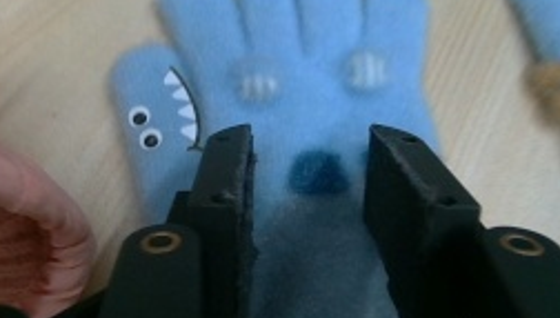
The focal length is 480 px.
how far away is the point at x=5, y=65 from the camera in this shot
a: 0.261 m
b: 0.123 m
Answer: b
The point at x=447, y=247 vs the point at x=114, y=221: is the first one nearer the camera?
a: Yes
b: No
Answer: a
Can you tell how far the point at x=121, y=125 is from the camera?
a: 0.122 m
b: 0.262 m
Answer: a
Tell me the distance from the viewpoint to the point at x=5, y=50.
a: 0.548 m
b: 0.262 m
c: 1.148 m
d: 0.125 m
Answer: d
